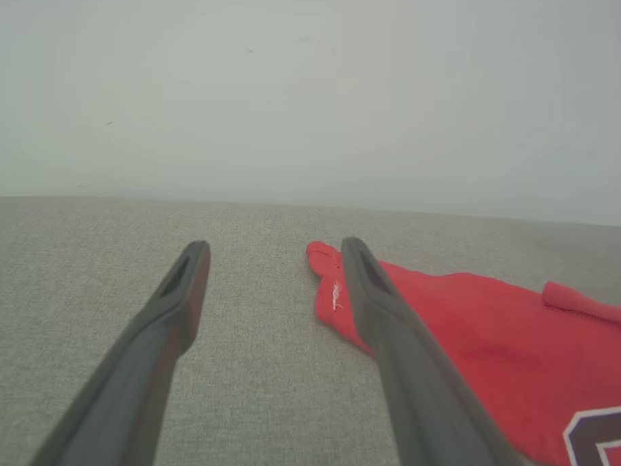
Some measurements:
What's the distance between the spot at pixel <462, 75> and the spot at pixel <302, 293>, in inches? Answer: The vector from the spot at pixel <462, 75> to the spot at pixel <302, 293> has a length of 17.6 inches.
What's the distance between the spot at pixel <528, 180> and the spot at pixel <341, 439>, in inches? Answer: The vector from the spot at pixel <528, 180> to the spot at pixel <341, 439> has a length of 25.2 inches.
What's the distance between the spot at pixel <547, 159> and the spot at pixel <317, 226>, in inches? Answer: The vector from the spot at pixel <547, 159> to the spot at pixel <317, 226> has a length of 20.0 inches.
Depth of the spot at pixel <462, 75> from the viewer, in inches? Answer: The photo places the spot at pixel <462, 75> at a depth of 20.2 inches.
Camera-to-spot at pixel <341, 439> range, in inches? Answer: In this image, the depth of the spot at pixel <341, 439> is roughly 7.3 inches.
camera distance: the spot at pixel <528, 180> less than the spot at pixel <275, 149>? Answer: Nope
